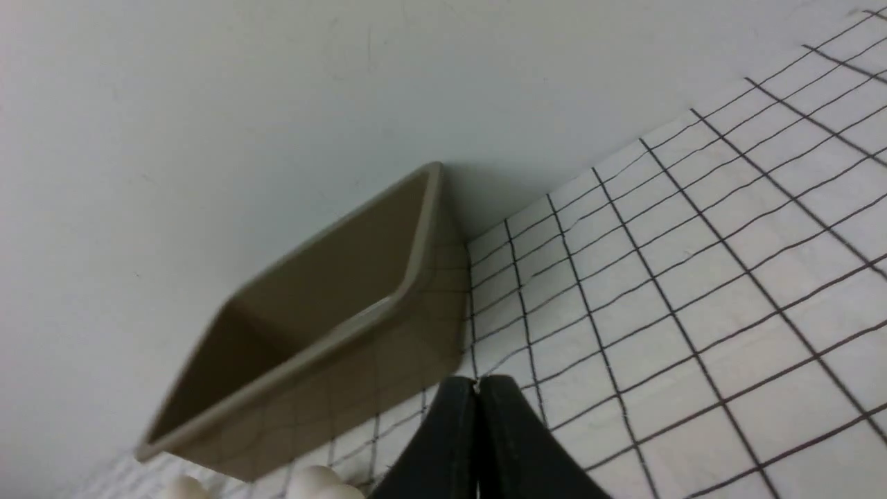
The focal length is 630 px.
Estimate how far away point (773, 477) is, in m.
0.267
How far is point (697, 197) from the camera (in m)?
0.451
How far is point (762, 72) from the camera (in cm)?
52.8
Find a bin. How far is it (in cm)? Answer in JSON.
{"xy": [330, 340], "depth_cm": 42.6}
